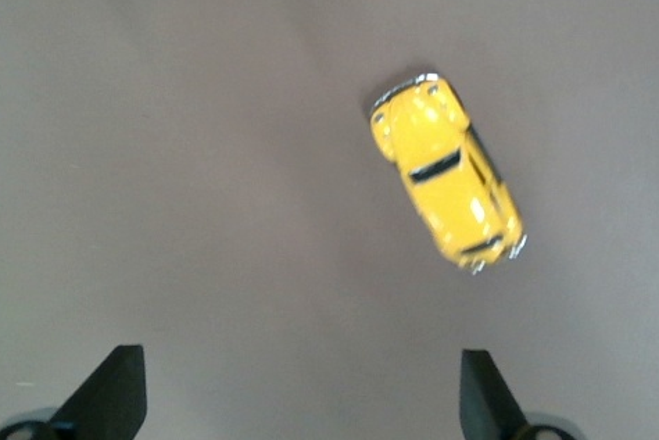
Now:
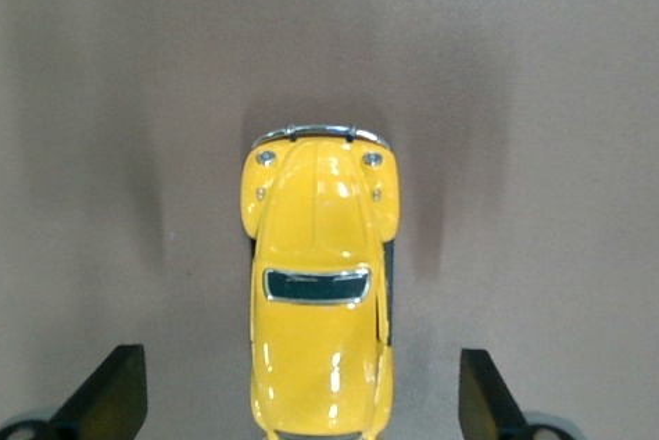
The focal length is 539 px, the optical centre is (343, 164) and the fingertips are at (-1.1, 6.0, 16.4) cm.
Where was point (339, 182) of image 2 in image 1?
[422, 110]
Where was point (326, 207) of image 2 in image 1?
[421, 126]
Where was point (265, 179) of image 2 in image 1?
[385, 129]
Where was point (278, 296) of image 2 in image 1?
[420, 182]
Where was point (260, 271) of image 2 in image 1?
[405, 176]
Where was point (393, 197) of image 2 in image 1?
[454, 103]
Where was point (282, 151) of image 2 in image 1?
[386, 110]
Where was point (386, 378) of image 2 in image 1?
[504, 201]
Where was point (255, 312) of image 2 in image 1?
[415, 198]
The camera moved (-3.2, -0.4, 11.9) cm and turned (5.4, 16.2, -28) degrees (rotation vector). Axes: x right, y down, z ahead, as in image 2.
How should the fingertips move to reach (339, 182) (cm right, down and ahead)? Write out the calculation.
Match in image 1: (422, 110)
Lens distortion: small
With the camera's turn undone = (422, 110) rotated by (-5.4, -16.2, 28) degrees = (278, 166)
Disparity in x = 278 - 339 = -61 px
Pixels from centre = 278 - 343 = -65 px
Depth = (focal length * move right - pixels from centre * move ahead) / disparity = (539 * (-3.2) - (-65) * 11.9) / (-61) = (-1724.8 - (-773.5)) / (-61) = -951.3 / (-61) = 15.6 cm
Right of the camera = (x - centre x) * depth / focal length = (339 - 343) * 15.6 / 539 = -0.1 cm
Down from the camera = (y - centre y) * depth / focal length = (182 - 164) * 15.6 / 539 = 0.5 cm
Offset = (right, down, depth) - fingertips = (-0.1, 0.5, 15.6) - (-1.1, 6.0, 16.4) = (1.0, -5.5, -0.8) cm
Would closing now pinch that exact spot? no
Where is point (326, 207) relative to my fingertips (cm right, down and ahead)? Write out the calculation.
Match in image 1: (421, 126)
Lens distortion: small
With the camera's turn undone = (421, 126) rotated by (-5.4, -16.2, 28) degrees = (270, 179)
Disparity in x = 270 - 326 = -56 px
Pixels from centre = 270 - 343 = -73 px
Depth = (focal length * move right - pixels from centre * move ahead) / disparity = (539 * (-3.2) - (-73) * 11.9) / (-56) = (-1724.8 - (-868.7)) / (-56) = -856.1 / (-56) = 15.3 cm
Right of the camera = (x - centre x) * depth / focal length = (326 - 343) * 15.3 / 539 = -0.5 cm
Down from the camera = (y - centre y) * depth / focal length = (207 - 164) * 15.3 / 539 = 1.2 cm
Offset = (right, down, depth) - fingertips = (-0.5, 1.2, 15.3) - (-1.1, 6.0, 16.4) = (0.6, -4.8, -1.1) cm
Would closing now pinch that exact spot? no
